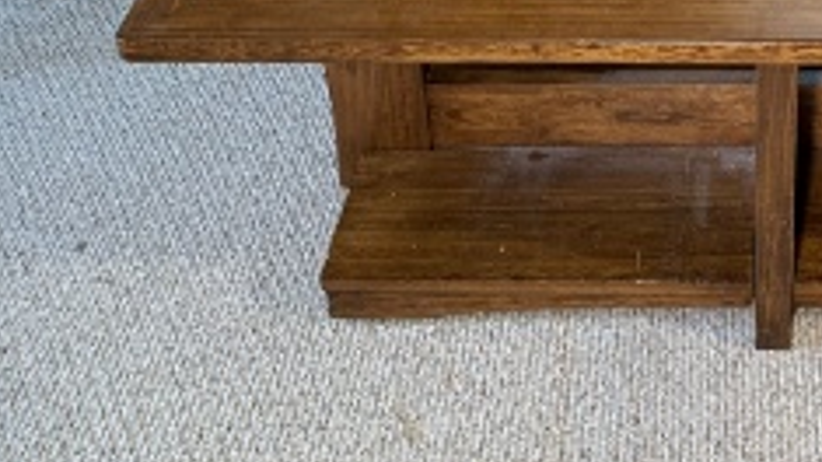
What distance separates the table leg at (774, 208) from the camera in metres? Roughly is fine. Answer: 2.2
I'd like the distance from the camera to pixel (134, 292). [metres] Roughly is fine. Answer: 2.3
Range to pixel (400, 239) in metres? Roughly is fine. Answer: 2.3
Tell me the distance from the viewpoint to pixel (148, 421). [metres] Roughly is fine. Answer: 2.2
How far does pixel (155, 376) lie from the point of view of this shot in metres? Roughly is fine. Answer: 2.3
